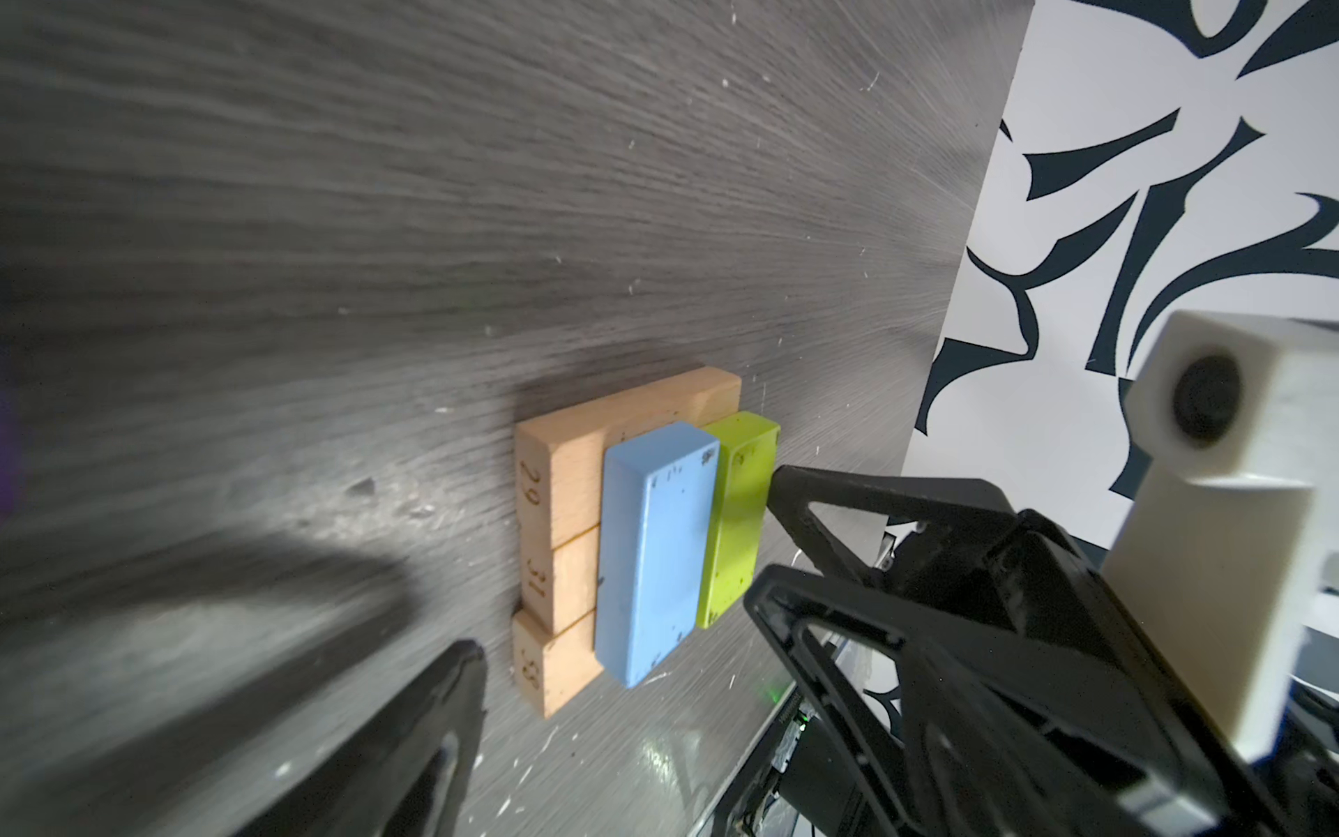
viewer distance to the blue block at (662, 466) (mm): 107
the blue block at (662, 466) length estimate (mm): 64
